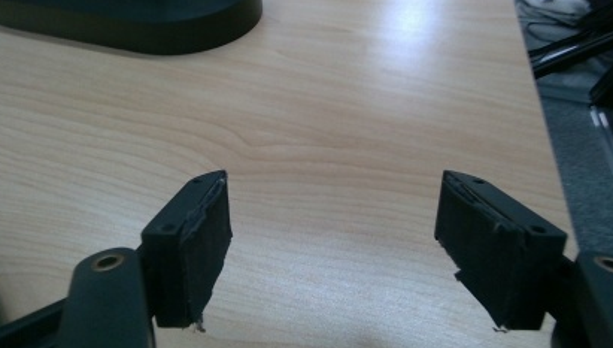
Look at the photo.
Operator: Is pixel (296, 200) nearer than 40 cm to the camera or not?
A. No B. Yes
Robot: B
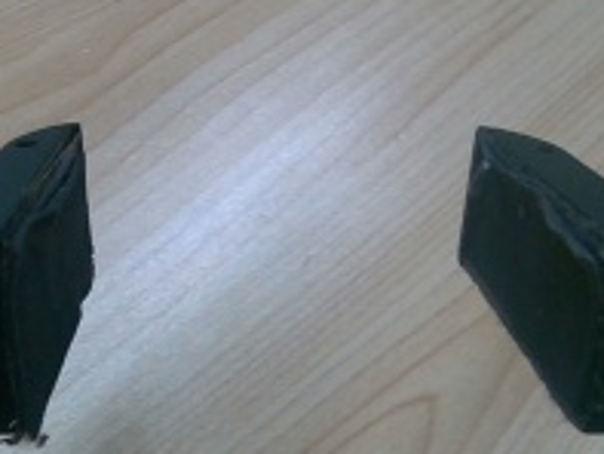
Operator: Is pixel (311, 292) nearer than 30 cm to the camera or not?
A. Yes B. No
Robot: A
